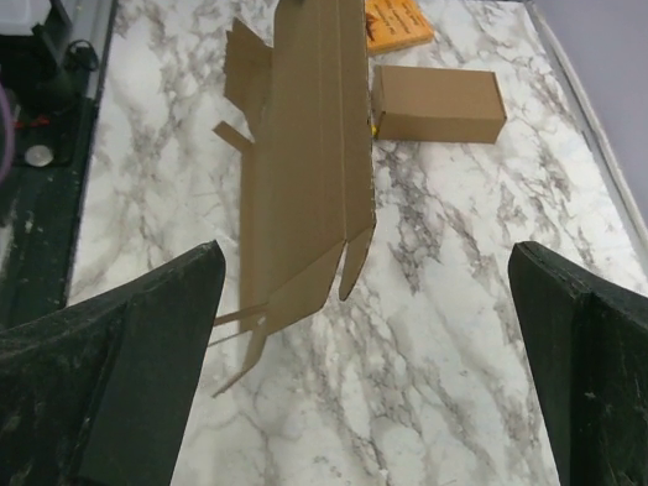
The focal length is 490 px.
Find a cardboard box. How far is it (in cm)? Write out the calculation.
Pixel: (419, 103)
Endpoints: (437, 141), (440, 70)
Size in pixels = √((440 - 437)² + (141 - 70)²) = 71 px
Actual size ≈ 10.5 cm
Depth = focal length · actual size / size in pixels = 490 · 10.5 / 71 = 72.5 cm
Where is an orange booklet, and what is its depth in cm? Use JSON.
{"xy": [398, 25], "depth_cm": 79.6}
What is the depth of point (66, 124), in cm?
61.0
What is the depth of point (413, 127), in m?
0.679
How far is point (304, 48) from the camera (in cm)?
29.5
